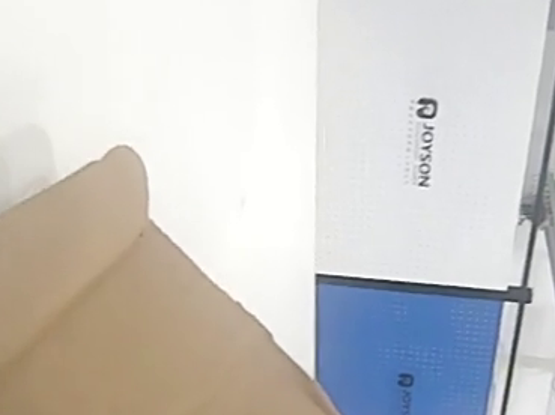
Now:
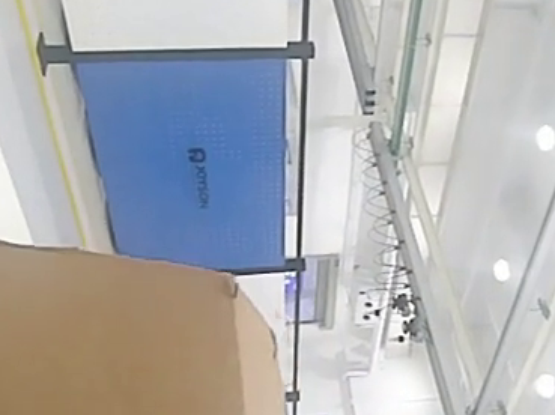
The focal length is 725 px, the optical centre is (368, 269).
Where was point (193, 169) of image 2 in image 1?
[400, 392]
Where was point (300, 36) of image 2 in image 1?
[520, 282]
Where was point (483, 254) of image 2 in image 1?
out of view
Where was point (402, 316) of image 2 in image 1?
out of view
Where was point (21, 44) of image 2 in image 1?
hidden
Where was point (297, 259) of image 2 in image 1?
out of view
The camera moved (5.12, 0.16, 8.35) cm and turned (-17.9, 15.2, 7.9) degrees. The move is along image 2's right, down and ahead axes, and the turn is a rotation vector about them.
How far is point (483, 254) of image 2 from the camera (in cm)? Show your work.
Same point in image 1: out of view, so can't triangulate
Depth ~ 742.6 cm
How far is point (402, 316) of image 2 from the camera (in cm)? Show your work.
Same point in image 1: out of view, so can't triangulate
Depth ~ 751.1 cm
